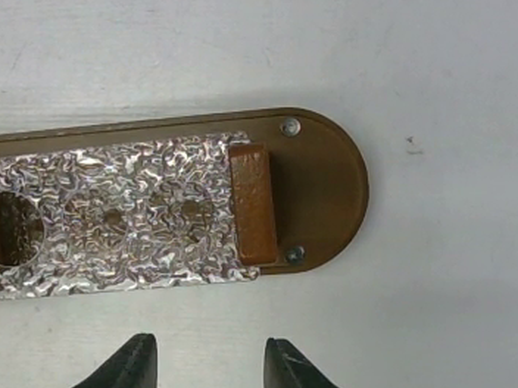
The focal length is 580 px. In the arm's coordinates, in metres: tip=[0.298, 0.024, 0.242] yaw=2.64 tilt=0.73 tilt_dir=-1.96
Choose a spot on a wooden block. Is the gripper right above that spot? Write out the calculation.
Wooden block: pixel (253, 200)
Spot straight below the gripper: (241, 272)
Gap right in the picture ≈ 0.006 m
Gap up in the picture ≈ 0.036 m
Picture right, in the arm's axes = (cos(yaw), sin(yaw)) = (cos(2.64), sin(2.64)) = (-0.877, 0.481)
Picture up, in the arm's axes = (-sin(yaw), cos(yaw)) = (-0.481, -0.877)
Move = gap right × picture right + gap up × picture up = 0.006 × (-0.877, 0.481) + 0.036 × (-0.481, -0.877) = (-0.023, -0.029) m
Target = tip + move = (0.298, 0.024) + (-0.023, -0.029) = (0.275, -0.005) m
Length of the move = √((-0.023)² + (-0.029)²) = 0.037 m
Lined up (within 0.02 m)? 0.037 ≥ 0.02, so no
